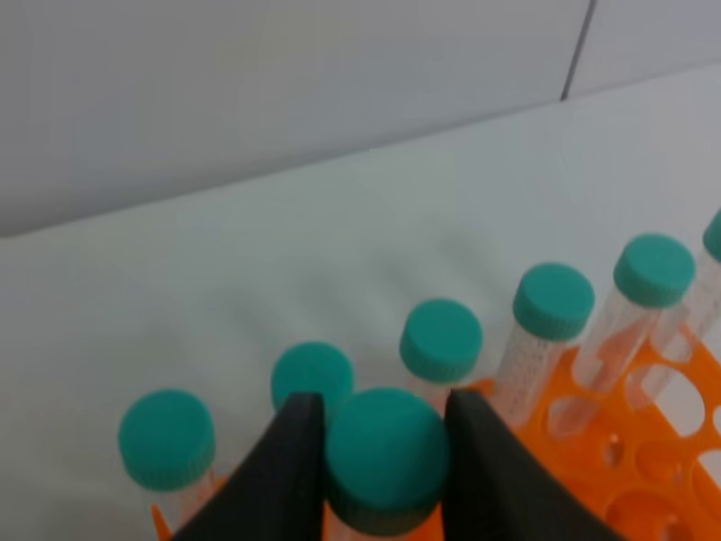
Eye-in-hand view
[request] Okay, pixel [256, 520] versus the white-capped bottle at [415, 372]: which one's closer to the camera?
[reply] can't see any white-capped bottle
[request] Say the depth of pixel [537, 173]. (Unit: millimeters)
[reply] 410 mm
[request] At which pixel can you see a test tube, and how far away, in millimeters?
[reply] [386, 452], 105 mm
